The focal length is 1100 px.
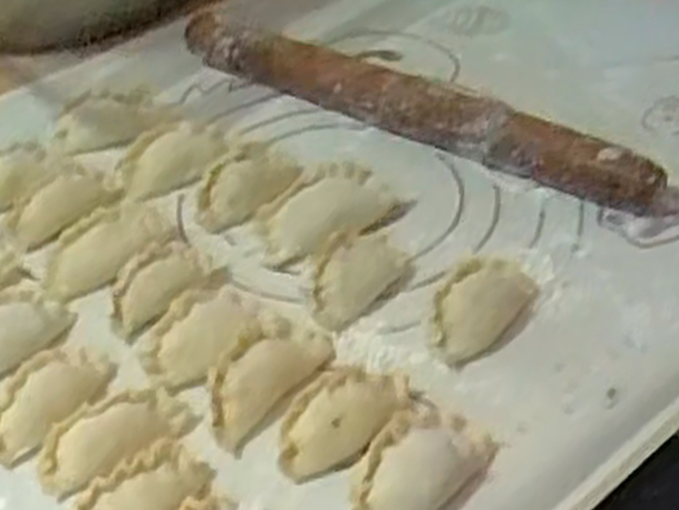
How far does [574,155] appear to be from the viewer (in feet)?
1.708

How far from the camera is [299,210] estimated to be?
0.503m

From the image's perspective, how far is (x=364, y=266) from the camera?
0.474 meters

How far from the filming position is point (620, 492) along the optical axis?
0.410 metres

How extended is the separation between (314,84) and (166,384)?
8.12 inches

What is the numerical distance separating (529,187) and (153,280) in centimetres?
18.3

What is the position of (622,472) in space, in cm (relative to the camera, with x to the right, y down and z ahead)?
(10.6, 8.1, 40.7)

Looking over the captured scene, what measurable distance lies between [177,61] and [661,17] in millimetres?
295

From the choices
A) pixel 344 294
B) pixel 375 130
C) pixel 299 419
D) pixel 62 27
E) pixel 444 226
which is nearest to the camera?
pixel 299 419

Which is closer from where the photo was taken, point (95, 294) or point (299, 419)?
point (299, 419)

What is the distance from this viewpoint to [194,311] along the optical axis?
1.482 ft

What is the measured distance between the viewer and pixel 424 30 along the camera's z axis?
26.04 inches

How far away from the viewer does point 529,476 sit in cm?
40.0

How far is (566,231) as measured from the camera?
50.5 cm

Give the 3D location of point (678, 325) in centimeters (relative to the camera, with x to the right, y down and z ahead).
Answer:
(14.4, 3.0, 46.4)

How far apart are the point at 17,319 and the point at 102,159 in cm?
13.2

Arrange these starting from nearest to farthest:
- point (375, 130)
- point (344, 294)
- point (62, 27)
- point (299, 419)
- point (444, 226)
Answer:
point (299, 419) < point (344, 294) < point (444, 226) < point (375, 130) < point (62, 27)

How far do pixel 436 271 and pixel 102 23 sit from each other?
1.059ft

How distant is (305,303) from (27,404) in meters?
0.118

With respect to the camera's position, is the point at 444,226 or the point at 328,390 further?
the point at 444,226

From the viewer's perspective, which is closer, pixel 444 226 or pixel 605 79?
pixel 444 226

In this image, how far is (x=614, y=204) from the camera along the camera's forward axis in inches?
20.26

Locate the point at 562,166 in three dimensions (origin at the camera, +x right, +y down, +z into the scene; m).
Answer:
(0.106, -0.042, 0.522)
